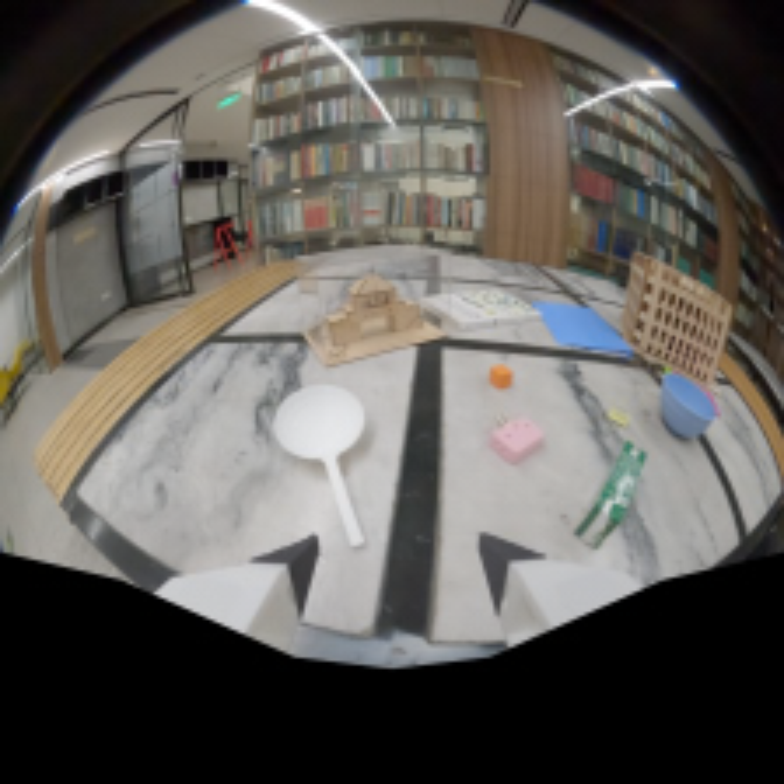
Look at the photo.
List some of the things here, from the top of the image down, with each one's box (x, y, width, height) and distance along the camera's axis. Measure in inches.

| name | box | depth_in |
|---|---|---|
| white book | [360, 192, 25, 36] | 80.4 |
| wooden building model | [304, 273, 140, 91] | 25.4 |
| white book | [420, 290, 122, 39] | 29.7 |
| blue folder | [532, 301, 102, 56] | 28.3 |
| orange cube | [490, 364, 24, 24] | 19.0 |
| white ladle | [273, 385, 91, 161] | 15.7 |
| pink block | [490, 420, 52, 42] | 14.2 |
| green package | [574, 441, 74, 109] | 10.1 |

